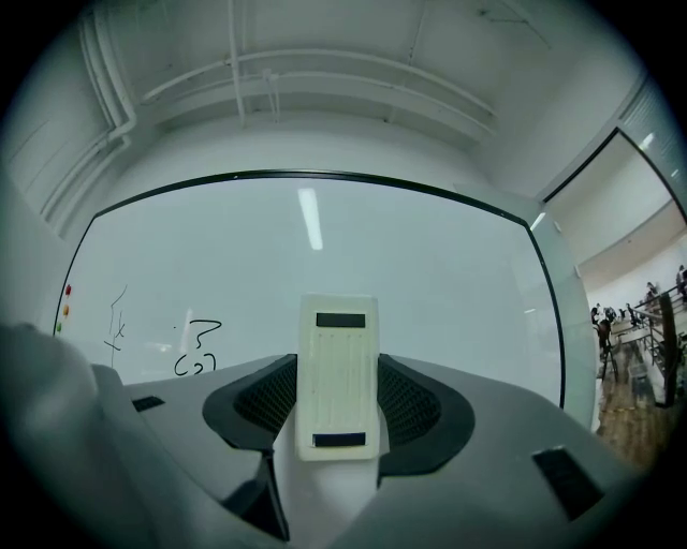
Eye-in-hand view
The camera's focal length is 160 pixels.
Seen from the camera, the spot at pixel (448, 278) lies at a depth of 6.0 in.
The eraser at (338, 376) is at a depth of 3.4 in.
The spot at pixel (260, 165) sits 27.6 in from the camera.
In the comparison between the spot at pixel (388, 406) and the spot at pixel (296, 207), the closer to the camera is the spot at pixel (388, 406).
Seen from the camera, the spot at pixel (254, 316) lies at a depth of 4.9 in.
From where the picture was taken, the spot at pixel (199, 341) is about 4.3 in away.
